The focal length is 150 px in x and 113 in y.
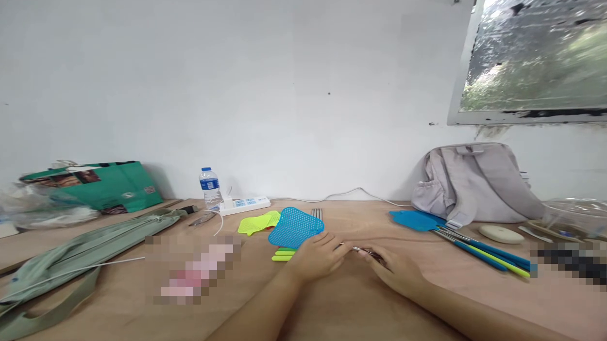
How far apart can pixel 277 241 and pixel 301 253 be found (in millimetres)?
60

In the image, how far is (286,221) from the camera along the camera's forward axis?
320 mm

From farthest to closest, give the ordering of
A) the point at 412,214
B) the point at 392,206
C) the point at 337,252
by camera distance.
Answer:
the point at 392,206, the point at 412,214, the point at 337,252

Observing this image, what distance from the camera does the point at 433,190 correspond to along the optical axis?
1.791ft

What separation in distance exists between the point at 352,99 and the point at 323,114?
0.434 feet

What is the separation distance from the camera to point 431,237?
0.419 m

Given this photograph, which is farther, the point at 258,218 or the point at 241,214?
the point at 241,214

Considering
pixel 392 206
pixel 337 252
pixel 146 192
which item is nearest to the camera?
pixel 337 252

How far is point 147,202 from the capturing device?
71.3 cm

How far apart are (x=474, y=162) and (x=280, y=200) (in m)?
0.802

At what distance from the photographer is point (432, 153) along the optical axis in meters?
0.626

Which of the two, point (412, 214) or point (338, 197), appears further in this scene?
point (338, 197)

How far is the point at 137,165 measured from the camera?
725 mm

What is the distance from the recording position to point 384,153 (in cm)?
66.5

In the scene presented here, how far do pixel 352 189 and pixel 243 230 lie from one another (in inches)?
19.19

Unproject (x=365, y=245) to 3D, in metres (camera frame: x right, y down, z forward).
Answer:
(0.127, 0.201, 0.307)

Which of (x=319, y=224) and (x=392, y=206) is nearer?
(x=319, y=224)

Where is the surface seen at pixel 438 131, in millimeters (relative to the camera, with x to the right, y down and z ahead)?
(552, -212, 625)

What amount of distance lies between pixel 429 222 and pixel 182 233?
795 mm

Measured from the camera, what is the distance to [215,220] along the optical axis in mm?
587

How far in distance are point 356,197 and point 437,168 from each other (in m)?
0.344

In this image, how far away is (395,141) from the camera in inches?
25.65

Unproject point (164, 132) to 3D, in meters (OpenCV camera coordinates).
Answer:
(-0.623, -0.227, 0.718)
